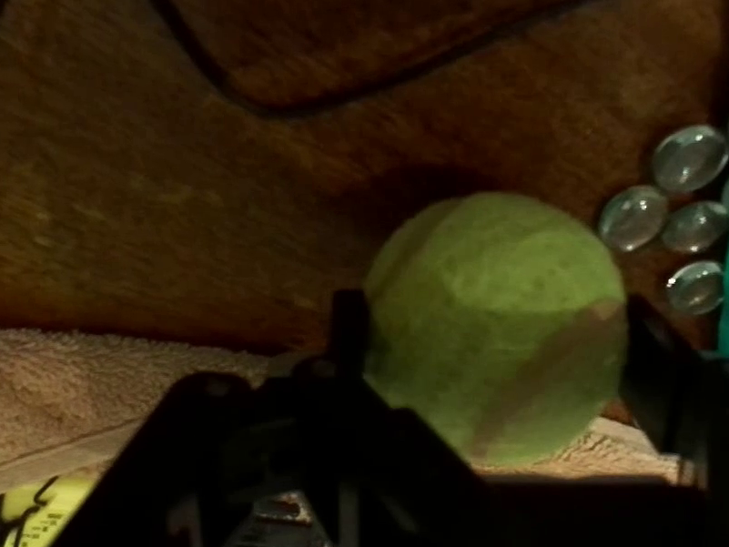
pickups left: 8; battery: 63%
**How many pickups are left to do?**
There are 8 pickups left to do.

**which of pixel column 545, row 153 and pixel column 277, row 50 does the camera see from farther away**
pixel column 545, row 153

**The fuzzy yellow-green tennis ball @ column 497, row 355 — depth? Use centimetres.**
13.6

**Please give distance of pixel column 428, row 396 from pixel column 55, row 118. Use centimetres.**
10.9

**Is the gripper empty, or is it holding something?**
Holding something

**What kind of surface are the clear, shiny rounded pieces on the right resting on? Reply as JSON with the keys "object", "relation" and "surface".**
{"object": "clear rounded pieces", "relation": "on", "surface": "brown wooden surface"}

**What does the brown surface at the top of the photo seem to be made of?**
It seems to be made of wood.

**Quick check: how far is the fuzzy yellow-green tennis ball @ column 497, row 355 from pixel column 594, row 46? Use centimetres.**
7.9

